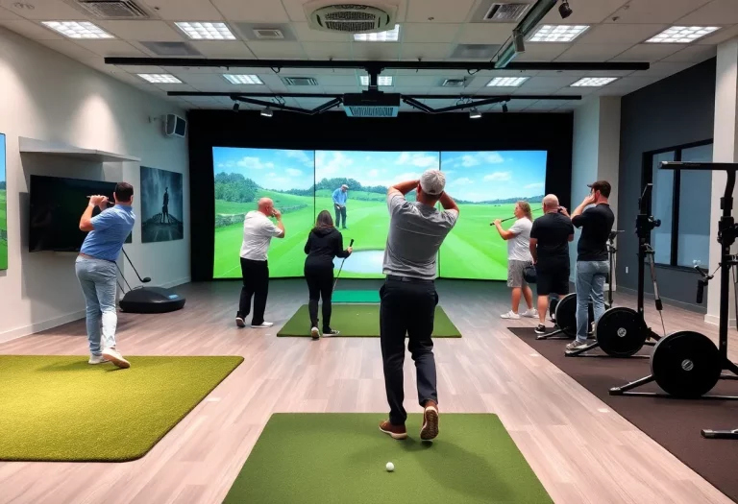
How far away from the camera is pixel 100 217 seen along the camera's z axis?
4.76 m

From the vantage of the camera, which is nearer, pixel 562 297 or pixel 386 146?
pixel 562 297

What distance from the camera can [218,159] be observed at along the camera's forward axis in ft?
40.0

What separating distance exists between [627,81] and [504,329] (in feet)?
16.9

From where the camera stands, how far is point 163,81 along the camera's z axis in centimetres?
920

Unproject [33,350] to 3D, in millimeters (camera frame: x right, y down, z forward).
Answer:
(-3486, 1027, 5738)

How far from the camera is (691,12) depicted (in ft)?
19.8

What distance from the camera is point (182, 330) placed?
22.4 feet

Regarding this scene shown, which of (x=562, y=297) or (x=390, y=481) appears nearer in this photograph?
(x=390, y=481)

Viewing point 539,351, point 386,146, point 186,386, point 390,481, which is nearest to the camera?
point 390,481

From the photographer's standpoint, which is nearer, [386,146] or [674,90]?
[674,90]

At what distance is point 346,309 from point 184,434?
16.4 feet

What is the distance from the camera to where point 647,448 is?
10.9 feet

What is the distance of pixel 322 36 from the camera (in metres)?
7.00

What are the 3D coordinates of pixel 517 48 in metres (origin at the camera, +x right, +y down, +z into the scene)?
(1.59, -2.19, 5.94)

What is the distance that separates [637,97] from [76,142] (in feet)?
30.5

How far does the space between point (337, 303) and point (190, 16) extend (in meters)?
4.72

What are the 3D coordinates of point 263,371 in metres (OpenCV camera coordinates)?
(-0.94, 1.07, 4.96)

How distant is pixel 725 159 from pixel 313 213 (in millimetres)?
8143

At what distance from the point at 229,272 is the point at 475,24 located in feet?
25.9

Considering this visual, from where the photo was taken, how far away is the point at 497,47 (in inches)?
293

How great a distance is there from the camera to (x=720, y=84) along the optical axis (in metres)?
7.18

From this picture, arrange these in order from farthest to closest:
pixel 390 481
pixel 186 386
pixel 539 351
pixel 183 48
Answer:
pixel 183 48, pixel 539 351, pixel 186 386, pixel 390 481
